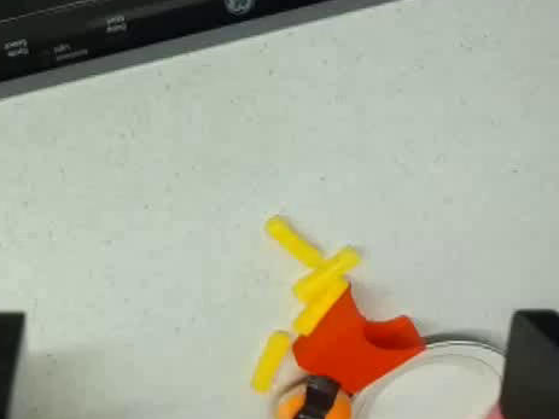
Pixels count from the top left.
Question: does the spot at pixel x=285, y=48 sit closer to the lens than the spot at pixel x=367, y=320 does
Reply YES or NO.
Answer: YES.

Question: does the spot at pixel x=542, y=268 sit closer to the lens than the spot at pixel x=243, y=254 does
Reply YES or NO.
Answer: NO.

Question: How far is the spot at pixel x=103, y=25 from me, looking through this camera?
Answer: 59.7cm from the camera.

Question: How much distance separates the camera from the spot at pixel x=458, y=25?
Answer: Looks like 60.1cm.

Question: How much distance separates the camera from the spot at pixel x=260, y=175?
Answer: Approximately 60.6cm.

